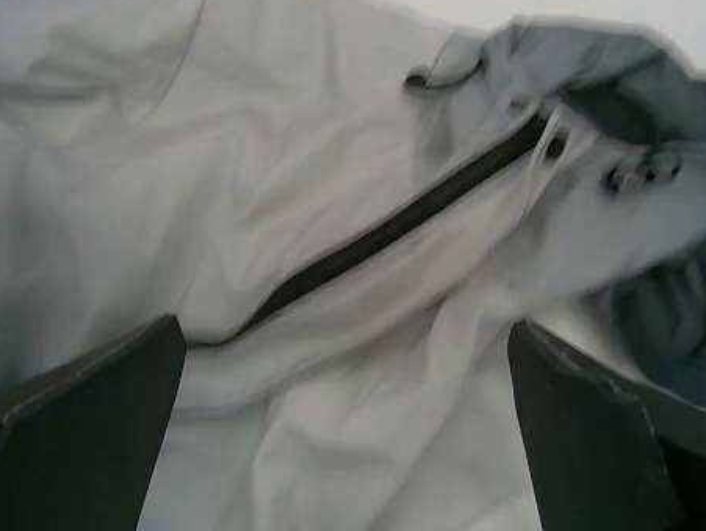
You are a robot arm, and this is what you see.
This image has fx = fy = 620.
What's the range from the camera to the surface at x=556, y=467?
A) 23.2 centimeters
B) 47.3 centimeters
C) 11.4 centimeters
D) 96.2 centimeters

C

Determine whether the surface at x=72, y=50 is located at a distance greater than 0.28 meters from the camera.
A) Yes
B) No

A

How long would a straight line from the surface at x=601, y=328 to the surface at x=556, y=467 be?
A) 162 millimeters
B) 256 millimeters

B

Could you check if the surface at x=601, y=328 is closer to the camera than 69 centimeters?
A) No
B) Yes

B

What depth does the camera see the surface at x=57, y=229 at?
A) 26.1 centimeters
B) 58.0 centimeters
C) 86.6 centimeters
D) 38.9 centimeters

D

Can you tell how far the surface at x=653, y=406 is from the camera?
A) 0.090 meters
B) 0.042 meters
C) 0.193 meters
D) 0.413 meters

A

